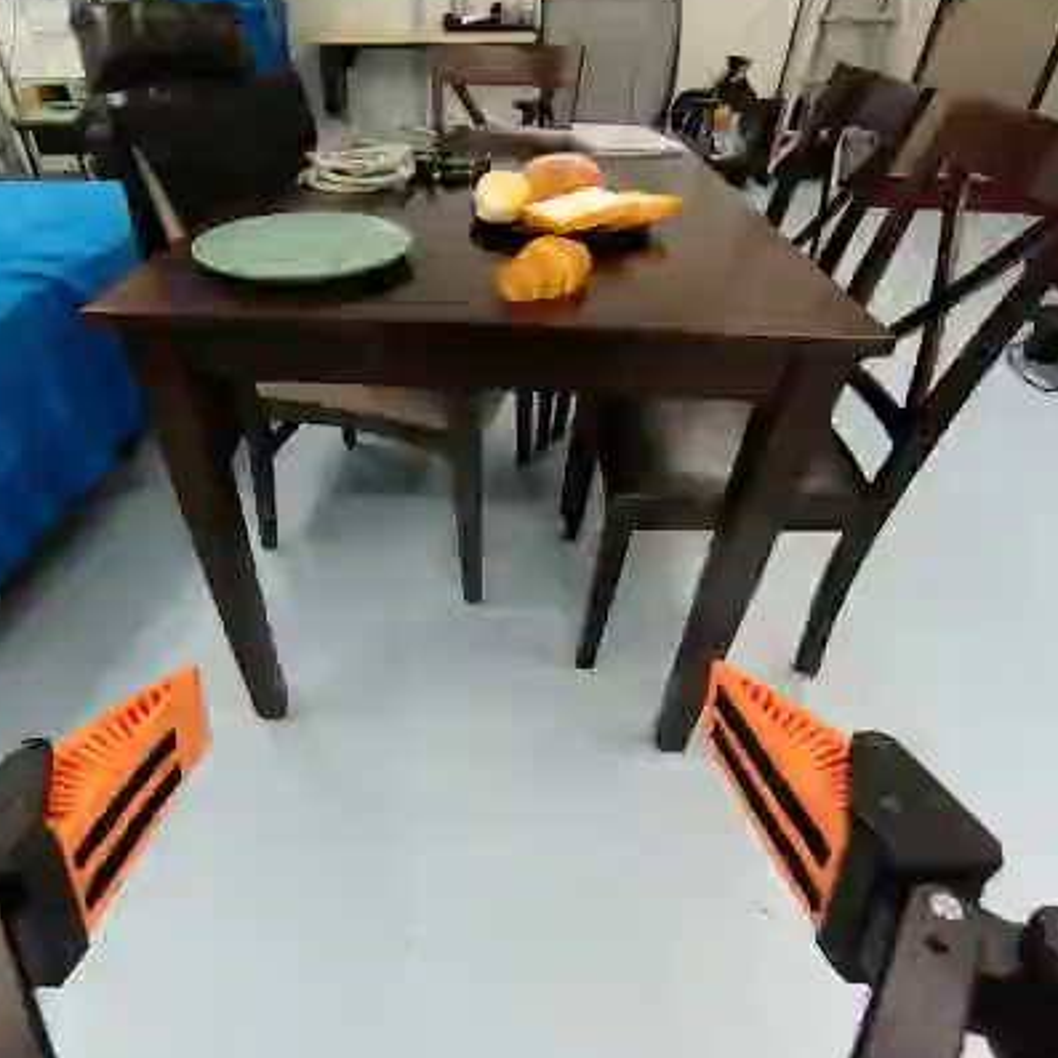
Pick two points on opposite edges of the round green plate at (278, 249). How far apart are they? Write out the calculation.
Physical size ~ 25.2 cm
Edges: (193, 249), (409, 249)
Apparent size = 409 - 193 = 216 px
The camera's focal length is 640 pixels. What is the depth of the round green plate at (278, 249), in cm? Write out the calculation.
Distance = focal length * physical size / apparent size = 640 * 25.2 / 216 = 74.7 cm
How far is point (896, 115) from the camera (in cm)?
102.4
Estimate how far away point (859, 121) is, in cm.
112.4
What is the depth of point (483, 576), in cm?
139.9
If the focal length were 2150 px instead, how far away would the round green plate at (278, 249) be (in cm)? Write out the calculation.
Distance = focal length * physical size / apparent size = 2150 * 25.2 / 216 = 250.8 cm
